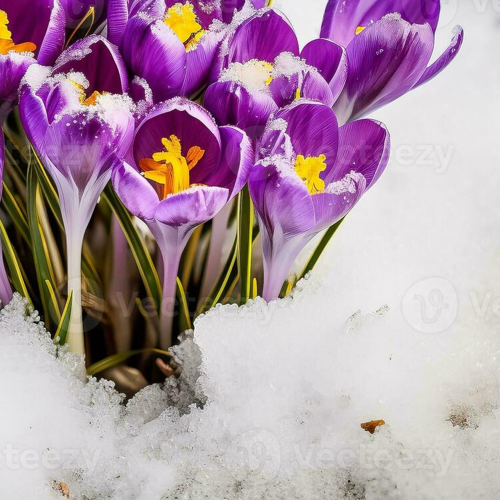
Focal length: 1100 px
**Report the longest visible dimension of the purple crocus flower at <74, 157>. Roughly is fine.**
8 centimeters.

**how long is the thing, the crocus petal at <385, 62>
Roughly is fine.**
3 centimeters.

